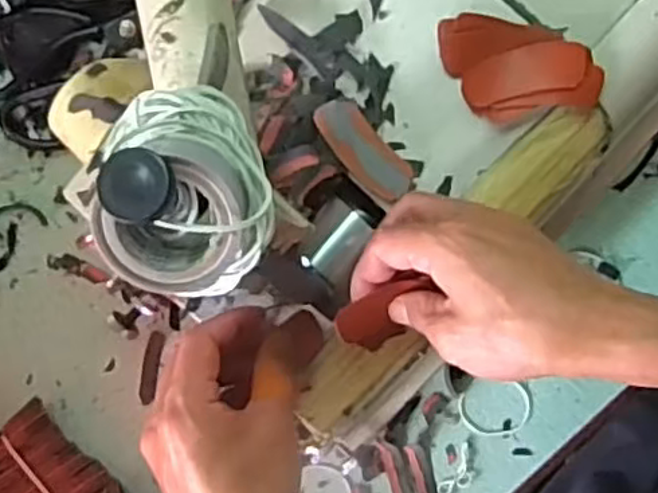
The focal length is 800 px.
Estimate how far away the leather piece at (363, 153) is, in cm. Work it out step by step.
Edge pixels: (321, 105), (402, 196)
Actual size ≈ 6.8 cm
Size in pixels = √((402 - 321)² + (196 - 105)²) = 122 px
Depth = focal length · actual size / size in pixels = 800 · 6.8 / 122 = 44.6 cm
